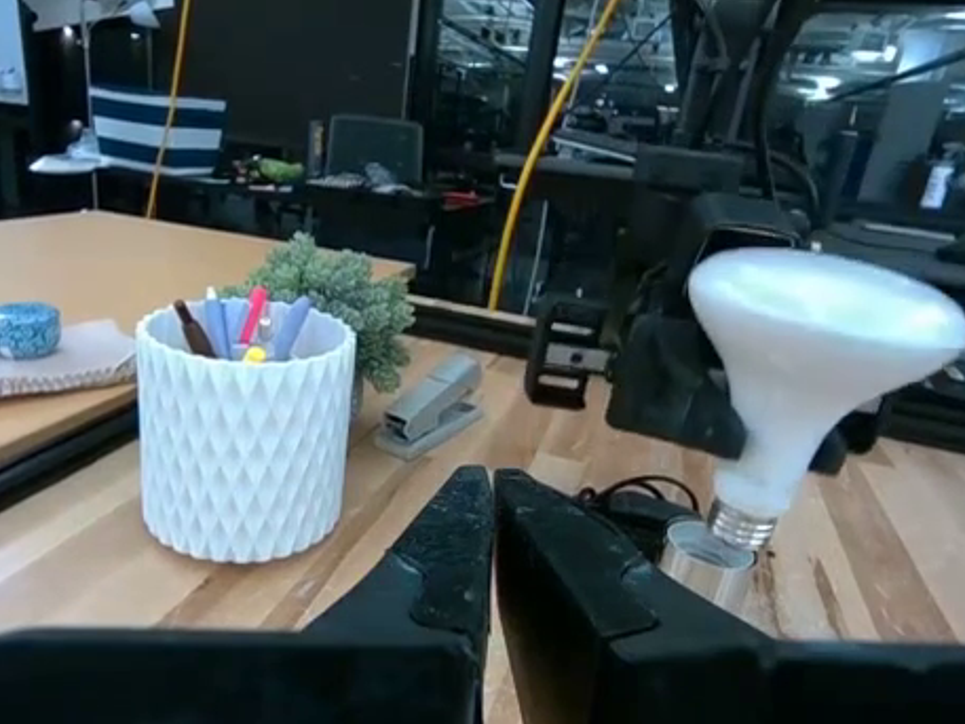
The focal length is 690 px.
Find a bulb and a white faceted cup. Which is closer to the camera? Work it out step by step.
Bulb: pixel (830, 330), depth: about 22.3 cm
White faceted cup: pixel (243, 425), depth: about 33.8 cm
Compare the depths: 22.3 < 33.8
Closer: bulb
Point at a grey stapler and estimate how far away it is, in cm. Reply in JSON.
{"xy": [427, 416], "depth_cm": 53.0}
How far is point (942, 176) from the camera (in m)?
3.08
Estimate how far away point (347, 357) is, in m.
0.37
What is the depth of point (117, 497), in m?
0.43
